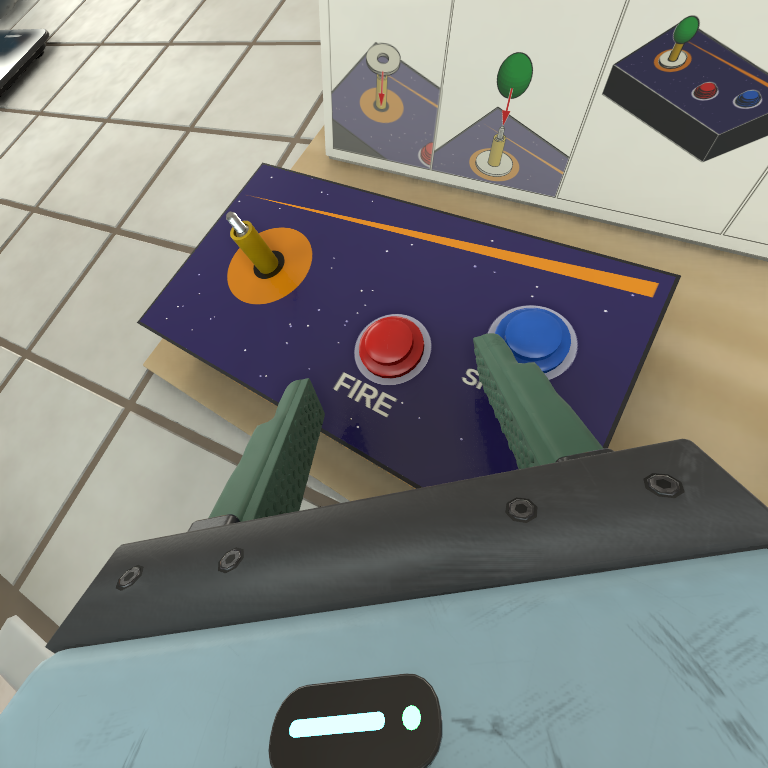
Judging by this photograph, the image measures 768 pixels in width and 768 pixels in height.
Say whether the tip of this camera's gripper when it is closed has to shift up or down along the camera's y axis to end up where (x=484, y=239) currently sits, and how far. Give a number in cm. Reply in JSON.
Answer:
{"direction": "up", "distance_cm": 7.9}

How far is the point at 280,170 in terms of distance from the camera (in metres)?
0.263

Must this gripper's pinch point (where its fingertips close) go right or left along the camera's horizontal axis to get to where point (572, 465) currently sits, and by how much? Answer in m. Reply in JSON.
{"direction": "right", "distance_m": 0.028}

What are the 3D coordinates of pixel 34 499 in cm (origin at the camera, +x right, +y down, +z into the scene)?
(-28.2, 9.3, 28.9)

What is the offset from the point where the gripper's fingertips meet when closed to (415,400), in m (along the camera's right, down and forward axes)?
(0.011, 0.011, 0.027)

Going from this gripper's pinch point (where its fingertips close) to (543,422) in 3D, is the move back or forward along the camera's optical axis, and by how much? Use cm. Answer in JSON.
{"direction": "back", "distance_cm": 6.4}

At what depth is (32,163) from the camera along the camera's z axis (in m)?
0.480

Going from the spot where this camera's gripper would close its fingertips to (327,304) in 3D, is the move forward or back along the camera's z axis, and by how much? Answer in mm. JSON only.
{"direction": "forward", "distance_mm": 59}

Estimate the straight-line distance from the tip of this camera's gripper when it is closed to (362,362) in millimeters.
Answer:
41

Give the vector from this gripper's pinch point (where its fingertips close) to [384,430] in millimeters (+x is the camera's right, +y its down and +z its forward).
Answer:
(-4, 26, 25)

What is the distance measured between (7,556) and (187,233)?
1.021ft

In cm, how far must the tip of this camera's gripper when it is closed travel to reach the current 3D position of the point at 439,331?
5.1

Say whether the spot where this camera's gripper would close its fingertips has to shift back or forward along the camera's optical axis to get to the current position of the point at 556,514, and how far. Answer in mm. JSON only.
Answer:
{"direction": "back", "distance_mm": 99}

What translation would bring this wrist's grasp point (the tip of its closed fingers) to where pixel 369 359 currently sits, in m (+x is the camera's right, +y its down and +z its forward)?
(-0.012, -0.010, 0.034)

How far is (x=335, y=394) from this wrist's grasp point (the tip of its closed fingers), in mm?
49

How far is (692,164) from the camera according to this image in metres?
0.210

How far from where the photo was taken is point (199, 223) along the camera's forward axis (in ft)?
1.189

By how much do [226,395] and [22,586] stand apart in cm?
20.4

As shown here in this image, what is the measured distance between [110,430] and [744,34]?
1.548 ft

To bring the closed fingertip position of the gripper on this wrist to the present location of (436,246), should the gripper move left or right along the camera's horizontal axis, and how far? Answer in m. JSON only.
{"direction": "right", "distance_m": 0.026}
